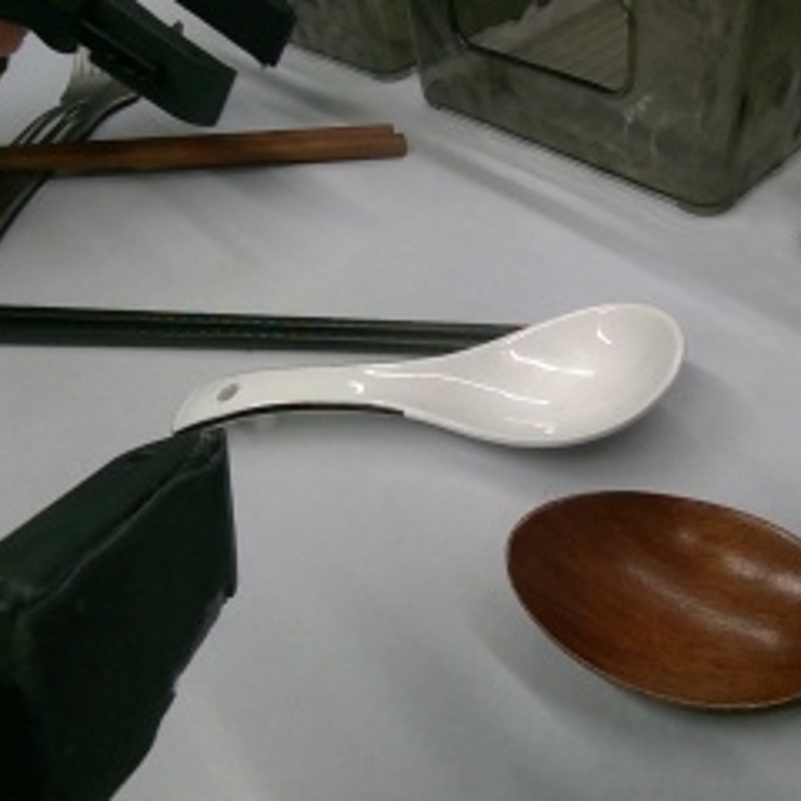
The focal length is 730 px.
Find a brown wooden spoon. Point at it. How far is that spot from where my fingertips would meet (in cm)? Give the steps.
Where the fingertips would meet: pixel (557, 443), depth: about 11.2 cm
Brown wooden spoon: pixel (689, 599), depth: about 13.6 cm
Ahead = object depth - fingertip depth = 13.6 - 11.2 = 2.4 cm
Right of the fingertips: about 2.7 cm
Down from the fingertips: about 3.1 cm
Distance = sqrt(ahead^2 + right^2 + down^2) = sqrt(2.4^2 + 2.7^2 + 3.1^2) = 4.8 cm
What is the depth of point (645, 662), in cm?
12.9
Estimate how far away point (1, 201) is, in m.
0.289
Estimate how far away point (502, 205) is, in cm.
24.8
